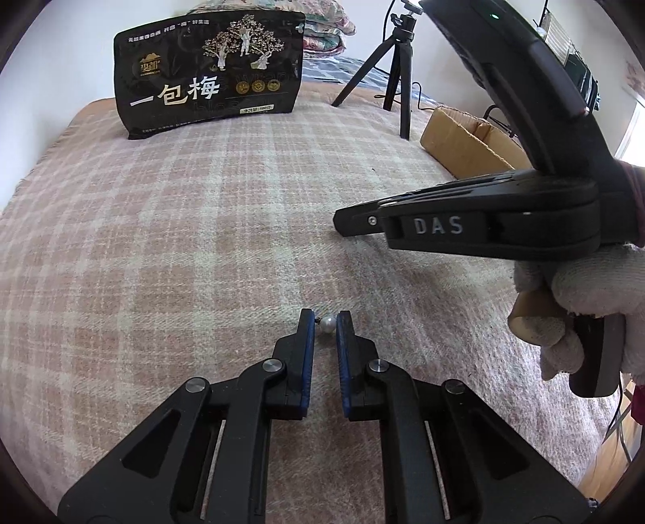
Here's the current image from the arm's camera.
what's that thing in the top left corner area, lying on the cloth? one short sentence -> it's a black packet with chinese characters and pale trees printed on it.
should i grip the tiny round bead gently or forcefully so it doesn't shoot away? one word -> gently
From where this photo was taken, how far away is the point at (297, 85), in mm? -> 270
How far is the point at (474, 324) from where the picture was taken, in mm? -> 139
The point at (354, 411) is how far from the camera, in mm? -> 66
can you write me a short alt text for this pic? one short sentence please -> a black gripper's jaws close in on a small shiny ball on a checked cloth while a gloved hand holds another device nearby.
Is the plaid blanket at pixel (201, 242) further away from the camera than the cardboard box at pixel (463, 141)? True or false? -> False
